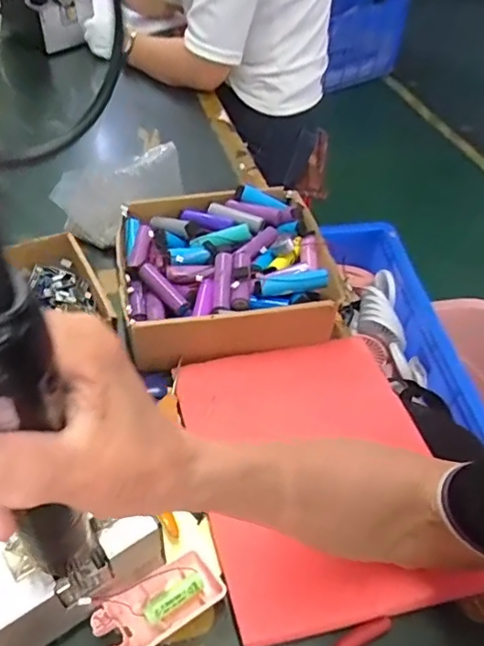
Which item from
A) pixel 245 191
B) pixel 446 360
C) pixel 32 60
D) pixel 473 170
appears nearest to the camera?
pixel 245 191

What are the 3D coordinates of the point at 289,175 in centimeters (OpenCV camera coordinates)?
(8.5, -28.2, 108.9)

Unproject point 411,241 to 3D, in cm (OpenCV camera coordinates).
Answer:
(51.9, -24.3, 177.2)

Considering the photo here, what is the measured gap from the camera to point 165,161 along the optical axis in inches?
23.37

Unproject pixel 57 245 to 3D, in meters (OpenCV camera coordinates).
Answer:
(-0.210, -0.085, 0.580)

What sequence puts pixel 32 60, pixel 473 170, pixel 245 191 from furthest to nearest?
pixel 473 170
pixel 32 60
pixel 245 191

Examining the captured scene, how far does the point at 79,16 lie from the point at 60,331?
1095 millimetres

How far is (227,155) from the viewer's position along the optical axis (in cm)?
82.7

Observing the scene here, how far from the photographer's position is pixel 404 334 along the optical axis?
0.871 m

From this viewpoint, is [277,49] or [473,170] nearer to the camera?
[277,49]

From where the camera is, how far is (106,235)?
2.091 feet

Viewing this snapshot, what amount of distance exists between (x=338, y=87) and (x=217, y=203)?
1806mm

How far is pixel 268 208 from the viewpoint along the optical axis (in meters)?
0.615

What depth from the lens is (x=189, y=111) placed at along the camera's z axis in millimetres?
900

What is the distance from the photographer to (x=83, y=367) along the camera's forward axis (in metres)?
0.180

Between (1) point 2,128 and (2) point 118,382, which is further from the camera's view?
(1) point 2,128

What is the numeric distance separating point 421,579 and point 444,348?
475 millimetres

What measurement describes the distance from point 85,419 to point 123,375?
0.089ft

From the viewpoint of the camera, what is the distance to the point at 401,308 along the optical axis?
884 mm

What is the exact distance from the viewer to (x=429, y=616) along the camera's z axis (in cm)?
37.2

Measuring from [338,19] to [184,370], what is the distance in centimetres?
192.5

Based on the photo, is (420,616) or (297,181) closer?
(420,616)

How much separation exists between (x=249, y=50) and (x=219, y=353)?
66.9 cm
